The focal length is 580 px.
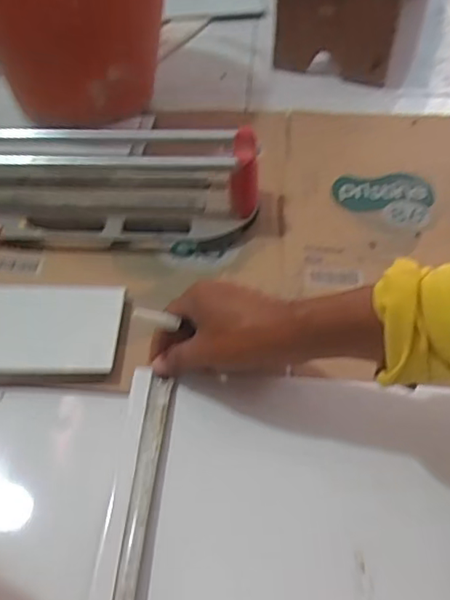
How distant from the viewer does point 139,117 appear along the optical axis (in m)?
0.802

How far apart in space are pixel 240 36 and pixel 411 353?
2.585 ft

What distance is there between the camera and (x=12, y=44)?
0.705 meters

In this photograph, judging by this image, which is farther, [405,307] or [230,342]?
[230,342]

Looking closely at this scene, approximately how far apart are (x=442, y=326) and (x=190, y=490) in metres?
0.227

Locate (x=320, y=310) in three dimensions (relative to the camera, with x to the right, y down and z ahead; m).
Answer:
(0.069, 0.008, 0.425)

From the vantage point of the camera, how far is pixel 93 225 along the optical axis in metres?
0.644

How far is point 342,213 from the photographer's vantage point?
2.216 feet

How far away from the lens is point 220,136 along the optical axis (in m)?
0.653

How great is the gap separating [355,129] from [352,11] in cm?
15.2

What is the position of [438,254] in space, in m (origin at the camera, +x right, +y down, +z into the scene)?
(0.226, -0.048, 0.638)

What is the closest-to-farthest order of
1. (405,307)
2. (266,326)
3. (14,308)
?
(405,307) < (266,326) < (14,308)

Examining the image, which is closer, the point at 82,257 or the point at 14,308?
the point at 14,308

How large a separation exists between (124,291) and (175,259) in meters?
0.072

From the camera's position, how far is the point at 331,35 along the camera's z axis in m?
0.825

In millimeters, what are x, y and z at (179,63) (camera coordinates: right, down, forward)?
(-72, -368, 928)

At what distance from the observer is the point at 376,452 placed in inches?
18.46

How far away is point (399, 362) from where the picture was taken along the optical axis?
15.75 inches

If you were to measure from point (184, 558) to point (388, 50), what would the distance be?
71.8cm

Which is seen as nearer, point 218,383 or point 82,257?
point 218,383

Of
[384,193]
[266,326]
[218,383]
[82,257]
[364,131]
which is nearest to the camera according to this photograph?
[266,326]

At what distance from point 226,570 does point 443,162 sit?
1.824ft

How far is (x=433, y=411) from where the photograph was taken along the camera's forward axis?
506mm
